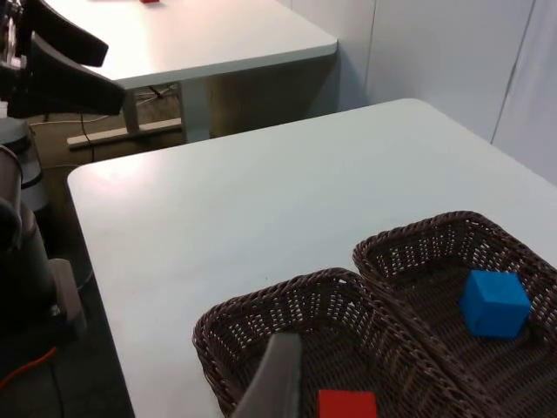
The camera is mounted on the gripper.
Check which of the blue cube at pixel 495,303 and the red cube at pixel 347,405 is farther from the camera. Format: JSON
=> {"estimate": "blue cube"}
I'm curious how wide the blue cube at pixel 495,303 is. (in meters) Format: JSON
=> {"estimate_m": 0.073}
